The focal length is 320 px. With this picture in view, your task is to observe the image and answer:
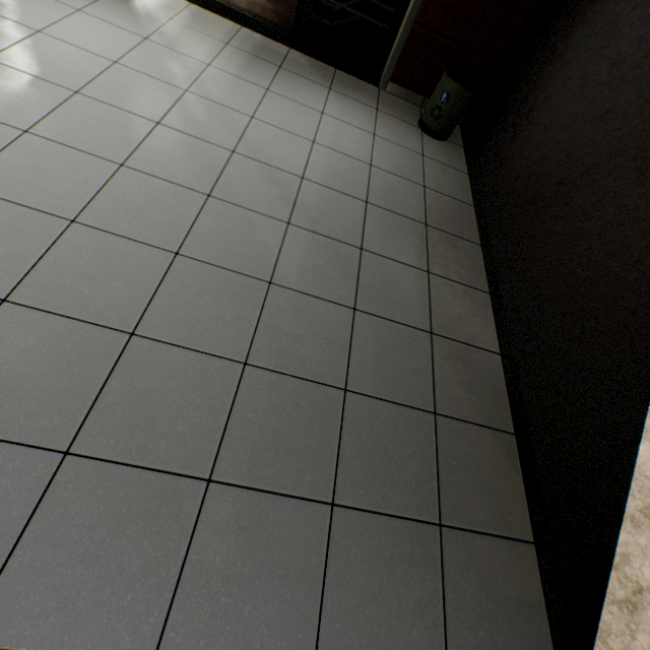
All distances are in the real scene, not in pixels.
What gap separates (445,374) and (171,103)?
261 centimetres

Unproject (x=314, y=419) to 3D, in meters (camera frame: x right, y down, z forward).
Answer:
(-0.05, 0.43, 1.48)

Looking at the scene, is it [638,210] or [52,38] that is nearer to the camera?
[638,210]

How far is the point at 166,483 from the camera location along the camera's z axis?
1192mm

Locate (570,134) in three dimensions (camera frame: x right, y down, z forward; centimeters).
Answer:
(163, -127, 216)

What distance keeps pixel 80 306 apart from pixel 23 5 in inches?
104

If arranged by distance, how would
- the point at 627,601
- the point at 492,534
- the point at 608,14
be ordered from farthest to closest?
1. the point at 608,14
2. the point at 492,534
3. the point at 627,601

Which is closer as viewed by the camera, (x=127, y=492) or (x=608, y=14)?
(x=127, y=492)

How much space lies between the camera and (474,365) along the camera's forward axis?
195 cm

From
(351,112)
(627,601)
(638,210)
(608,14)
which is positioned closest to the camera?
(627,601)

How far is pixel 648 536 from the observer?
113 cm

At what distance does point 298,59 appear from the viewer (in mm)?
3273

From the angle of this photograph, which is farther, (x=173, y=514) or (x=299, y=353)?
(x=299, y=353)

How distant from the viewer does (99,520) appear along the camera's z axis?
1086 millimetres

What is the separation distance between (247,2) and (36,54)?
8.14 ft

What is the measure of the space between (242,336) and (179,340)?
279mm

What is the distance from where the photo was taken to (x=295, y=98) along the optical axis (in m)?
2.87

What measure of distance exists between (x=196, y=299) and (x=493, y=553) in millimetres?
1787

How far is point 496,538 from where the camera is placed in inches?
57.7

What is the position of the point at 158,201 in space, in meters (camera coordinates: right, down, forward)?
(-0.94, -0.70, 1.83)

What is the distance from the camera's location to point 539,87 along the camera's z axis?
8.63 ft

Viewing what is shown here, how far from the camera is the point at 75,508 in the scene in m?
1.08

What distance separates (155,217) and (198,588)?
5.55 feet
